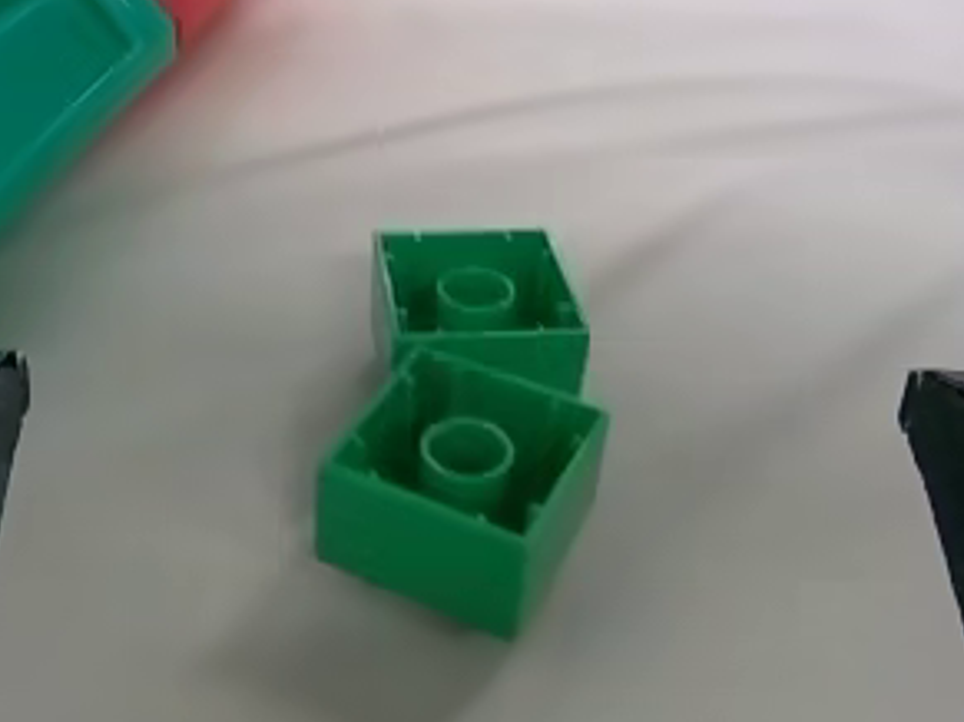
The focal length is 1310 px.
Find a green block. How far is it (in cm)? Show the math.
Position in the image: (455, 498)
Endpoints: (410, 595), (502, 376)
Span in pixels = √((502 − 410)² + (595 − 376)²) = 238 px
Physical span ≈ 3.5 cm
Distance = focal length × physical span ÷ span in pixels = 1310 × 3.5 ÷ 238 = 19.3 cm
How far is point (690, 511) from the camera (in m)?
0.203
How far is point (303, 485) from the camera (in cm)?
20.7
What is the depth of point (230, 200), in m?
0.275
